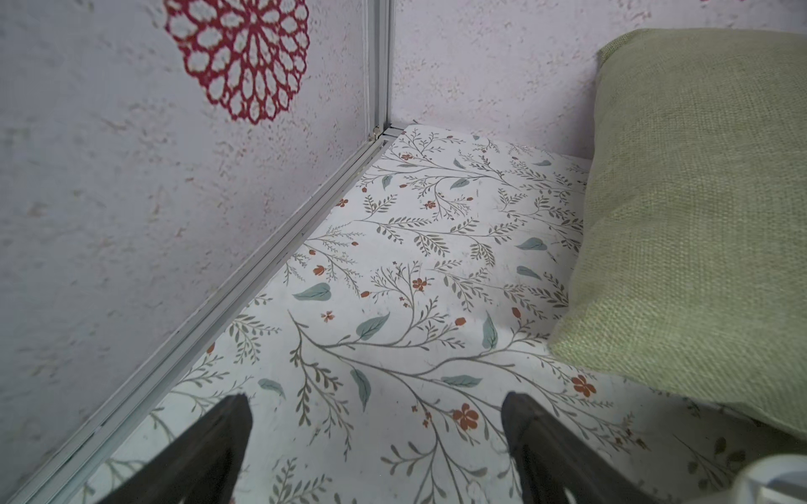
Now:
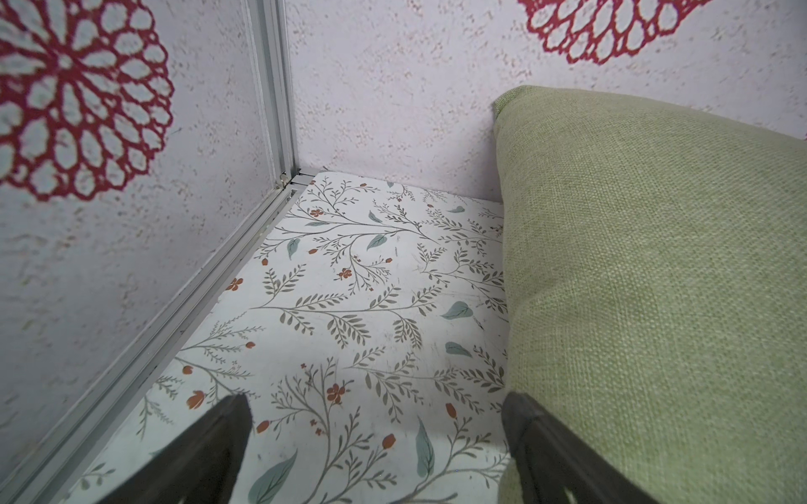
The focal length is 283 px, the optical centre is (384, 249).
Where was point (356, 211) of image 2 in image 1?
[442, 157]
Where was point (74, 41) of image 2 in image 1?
[259, 2]
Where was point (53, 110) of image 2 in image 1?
[244, 54]
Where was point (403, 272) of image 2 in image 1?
[482, 209]
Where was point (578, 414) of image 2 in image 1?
[632, 280]
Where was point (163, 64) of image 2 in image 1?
[305, 21]
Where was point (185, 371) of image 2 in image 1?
[311, 252]
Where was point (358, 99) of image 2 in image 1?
[454, 53]
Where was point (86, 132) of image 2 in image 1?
[258, 73]
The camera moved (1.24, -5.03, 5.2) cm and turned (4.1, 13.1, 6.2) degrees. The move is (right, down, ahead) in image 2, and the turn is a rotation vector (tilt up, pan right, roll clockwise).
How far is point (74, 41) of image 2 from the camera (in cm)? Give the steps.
Match in image 1: (259, 2)
Lens distortion: small, but non-square pixels can throw off triangulation
Depth ≈ 19.1 cm
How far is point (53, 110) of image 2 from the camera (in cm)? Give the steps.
Match in image 1: (244, 54)
Lens distortion: small, but non-square pixels can throw off triangulation
Depth ≈ 18.8 cm
